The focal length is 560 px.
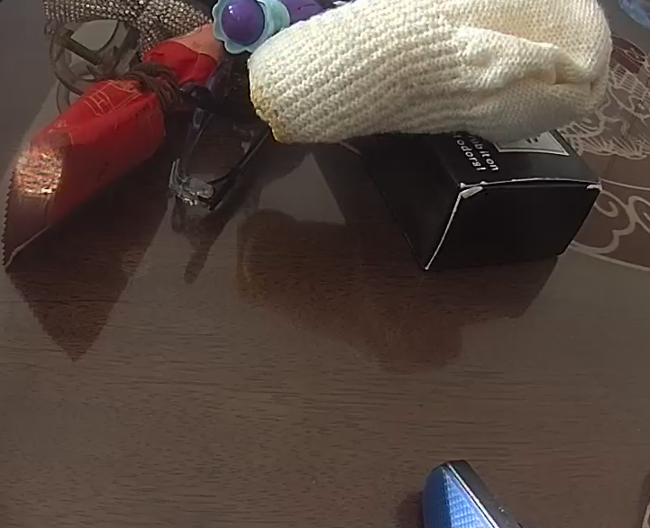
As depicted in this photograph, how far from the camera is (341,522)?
111 mm

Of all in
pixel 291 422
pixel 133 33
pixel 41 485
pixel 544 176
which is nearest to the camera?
pixel 41 485

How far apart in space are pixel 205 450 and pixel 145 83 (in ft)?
0.376

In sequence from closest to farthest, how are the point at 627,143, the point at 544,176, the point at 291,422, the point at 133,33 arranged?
the point at 291,422 < the point at 544,176 < the point at 133,33 < the point at 627,143

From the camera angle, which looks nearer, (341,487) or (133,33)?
(341,487)

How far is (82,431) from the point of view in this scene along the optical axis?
0.368 feet

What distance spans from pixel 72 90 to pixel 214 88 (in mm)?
80

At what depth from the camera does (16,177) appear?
0.128 m

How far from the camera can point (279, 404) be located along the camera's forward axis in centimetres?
12.8

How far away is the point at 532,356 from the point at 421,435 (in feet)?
0.151

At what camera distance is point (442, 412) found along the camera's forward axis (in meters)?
0.135

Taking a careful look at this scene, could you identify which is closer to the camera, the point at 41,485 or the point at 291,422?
the point at 41,485

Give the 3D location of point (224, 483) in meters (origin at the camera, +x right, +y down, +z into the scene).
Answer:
(-0.020, 0.047, 0.112)

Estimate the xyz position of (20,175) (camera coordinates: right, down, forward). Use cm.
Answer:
(-7.8, -2.5, 12.7)

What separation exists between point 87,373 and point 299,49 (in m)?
0.098

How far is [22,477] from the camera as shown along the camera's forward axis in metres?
0.101

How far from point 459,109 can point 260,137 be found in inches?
2.80

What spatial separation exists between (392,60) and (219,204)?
0.071 meters

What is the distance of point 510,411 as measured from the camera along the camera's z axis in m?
0.139

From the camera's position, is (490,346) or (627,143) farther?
(627,143)

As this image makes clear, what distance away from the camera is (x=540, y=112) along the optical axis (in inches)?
5.22

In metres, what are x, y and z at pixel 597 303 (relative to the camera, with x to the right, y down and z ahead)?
(0.094, 0.011, 0.173)

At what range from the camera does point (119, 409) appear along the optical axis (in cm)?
11.8
